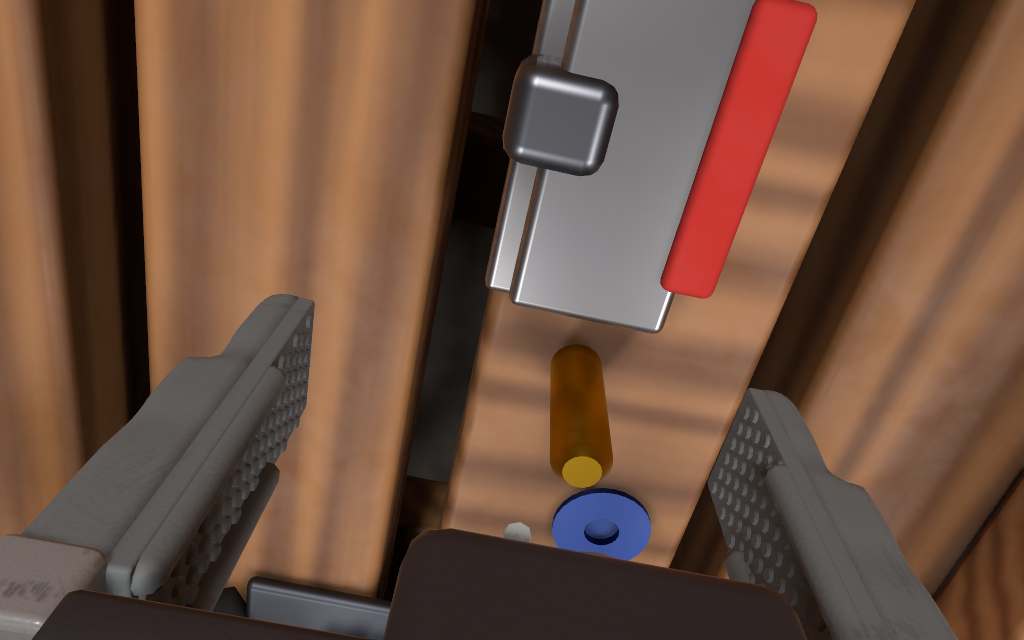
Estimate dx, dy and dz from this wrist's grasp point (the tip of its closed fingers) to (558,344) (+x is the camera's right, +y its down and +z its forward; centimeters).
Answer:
(2.1, -0.5, 19.1)

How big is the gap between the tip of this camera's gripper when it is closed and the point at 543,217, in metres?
0.10

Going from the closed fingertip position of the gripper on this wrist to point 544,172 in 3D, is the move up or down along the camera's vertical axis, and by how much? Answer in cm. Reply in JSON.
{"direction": "up", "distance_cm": 6.7}

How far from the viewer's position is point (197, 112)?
1.000 ft

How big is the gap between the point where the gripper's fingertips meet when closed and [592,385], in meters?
0.16

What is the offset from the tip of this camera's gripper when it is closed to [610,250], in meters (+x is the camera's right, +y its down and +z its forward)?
(0.033, -0.042, 0.091)

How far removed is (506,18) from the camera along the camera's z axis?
1.10 metres

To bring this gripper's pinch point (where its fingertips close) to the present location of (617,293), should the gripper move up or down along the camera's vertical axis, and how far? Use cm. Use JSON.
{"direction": "up", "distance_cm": 2.7}

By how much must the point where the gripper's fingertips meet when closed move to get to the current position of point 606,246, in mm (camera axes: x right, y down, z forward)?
(31, -43, 91)

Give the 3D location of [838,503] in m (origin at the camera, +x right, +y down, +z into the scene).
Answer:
(0.056, 0.031, 0.120)

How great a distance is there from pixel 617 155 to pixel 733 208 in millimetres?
43

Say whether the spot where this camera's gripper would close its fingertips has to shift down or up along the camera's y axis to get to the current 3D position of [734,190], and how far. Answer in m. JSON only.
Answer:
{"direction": "up", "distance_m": 0.060}

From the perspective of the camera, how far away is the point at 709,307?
33.5cm

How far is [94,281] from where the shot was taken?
1.241ft

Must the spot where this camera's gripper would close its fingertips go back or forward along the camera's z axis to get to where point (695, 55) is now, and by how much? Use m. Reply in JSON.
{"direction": "forward", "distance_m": 0.060}

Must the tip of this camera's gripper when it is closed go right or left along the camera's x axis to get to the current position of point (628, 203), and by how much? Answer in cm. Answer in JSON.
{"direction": "right", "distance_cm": 3.8}

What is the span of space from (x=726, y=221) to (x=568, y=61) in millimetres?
75

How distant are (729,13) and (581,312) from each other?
110 mm

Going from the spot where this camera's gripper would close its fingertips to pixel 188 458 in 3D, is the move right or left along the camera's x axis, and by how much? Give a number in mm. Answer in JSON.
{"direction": "left", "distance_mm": 48}

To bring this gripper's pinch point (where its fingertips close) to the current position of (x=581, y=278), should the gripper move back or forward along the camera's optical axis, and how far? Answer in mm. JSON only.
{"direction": "forward", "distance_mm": 97}
